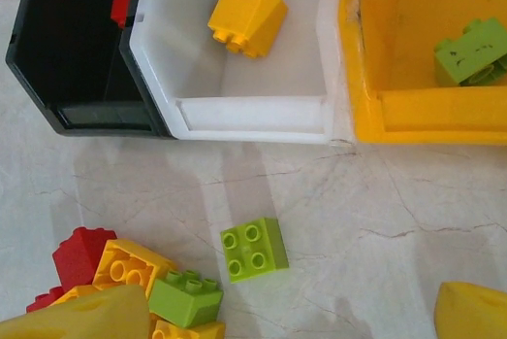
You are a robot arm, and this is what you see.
- What's the length of the vector from the green brick at pixel (253, 245) to the yellow brick at pixel (248, 15)?
- Approximately 14 cm
- Width across the green brick at pixel (253, 245), please.
- Approximately 4 cm
- What depth would a depth sensor at the camera report for the yellow brick at pixel (248, 15)?
- Approximately 24 cm
